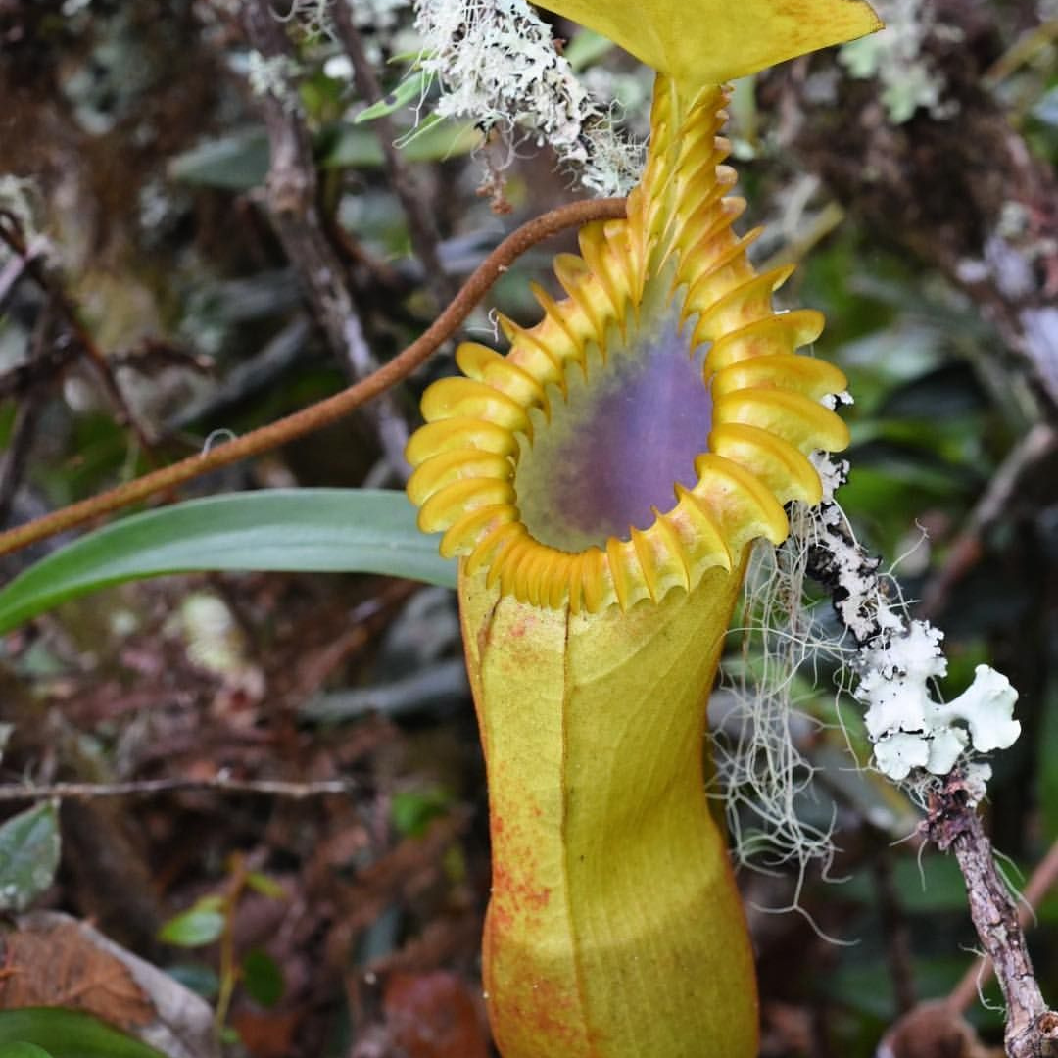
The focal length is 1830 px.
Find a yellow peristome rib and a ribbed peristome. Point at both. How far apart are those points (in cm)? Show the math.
Yellow peristome rib: at (781, 375), depth ≈ 26.1 cm
Ribbed peristome: at (581, 340), depth ≈ 29.0 cm
Difference across the image ≈ 2.9 cm
Depth difference = 29.0 - 26.1 = 2.9 cm
Distance = sqrt(difference across the image^2 + depth difference^2) = sqrt(2.9^2 + 2.9^2) = 4.1 cm
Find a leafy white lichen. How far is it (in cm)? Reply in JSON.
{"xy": [925, 716], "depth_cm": 26.1}
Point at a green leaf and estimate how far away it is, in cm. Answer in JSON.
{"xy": [225, 161], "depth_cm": 44.9}
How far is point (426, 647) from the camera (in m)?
0.473
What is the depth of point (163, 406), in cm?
54.1
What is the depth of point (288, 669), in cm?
44.0
